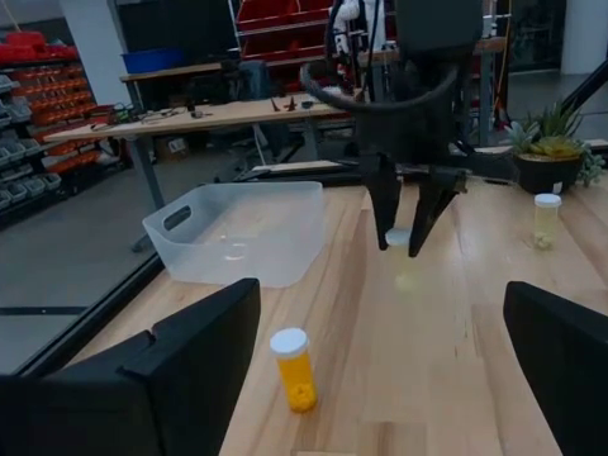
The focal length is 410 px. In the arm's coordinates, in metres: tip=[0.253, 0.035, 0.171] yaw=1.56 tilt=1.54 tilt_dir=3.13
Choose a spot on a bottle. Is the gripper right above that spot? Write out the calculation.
Bottle: pixel (290, 340)
Where the gripper would land: below the image
Offset right in the image ≈ -0.069 m
Offset up in the image ≈ 0.144 m
Image right, in the arm's axes = (cos(yaw), sin(yaw)) = (cos(1.56), sin(1.56)) = (0.011, 1.000)
Image up, in the arm's axes = (-sin(yaw), cos(yaw)) = (-1.000, 0.011)
Move = offset right × image right + offset up × image up = -0.069 × (0.011, 1.000) + 0.144 × (-1.000, 0.011) = (-0.145, -0.067) m
Goal = tip + move = (0.253, 0.035) + (-0.145, -0.067) = (0.108, -0.032) m
Length of the move = √((-0.145)² + (-0.067)²) = 0.160 m
Lined up (within 0.02 m)? 0.160 ≥ 0.02, so no
